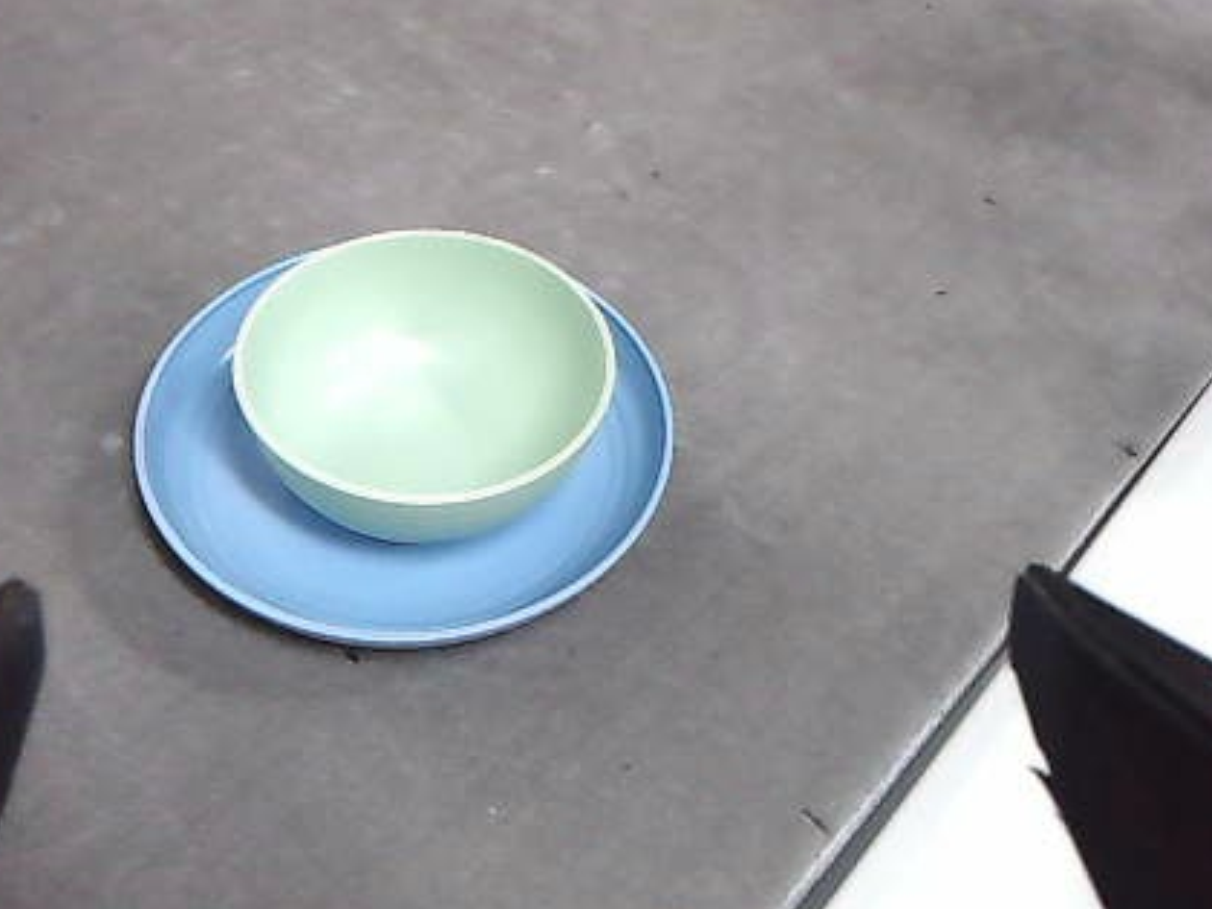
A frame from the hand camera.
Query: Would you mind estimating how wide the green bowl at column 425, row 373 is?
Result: approx. 13.6 cm
